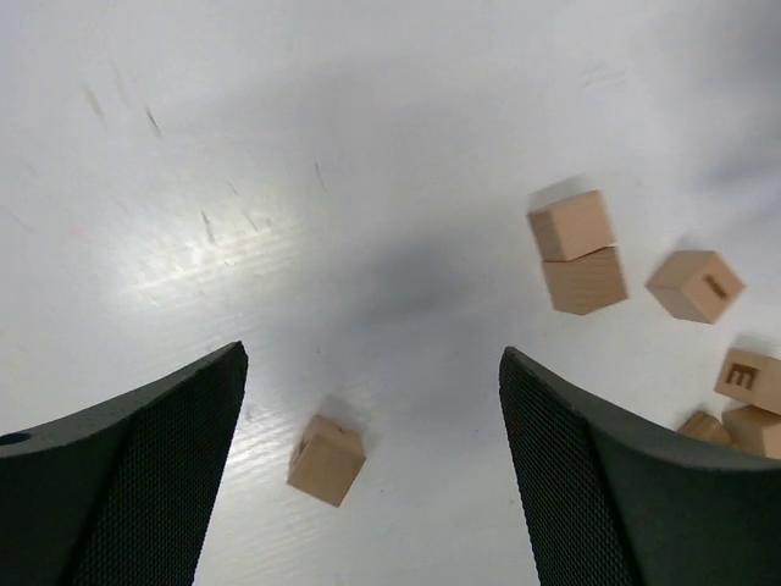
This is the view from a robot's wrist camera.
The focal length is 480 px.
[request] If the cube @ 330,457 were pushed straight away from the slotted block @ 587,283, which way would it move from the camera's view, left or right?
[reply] left
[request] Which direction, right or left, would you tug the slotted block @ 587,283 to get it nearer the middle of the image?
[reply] left
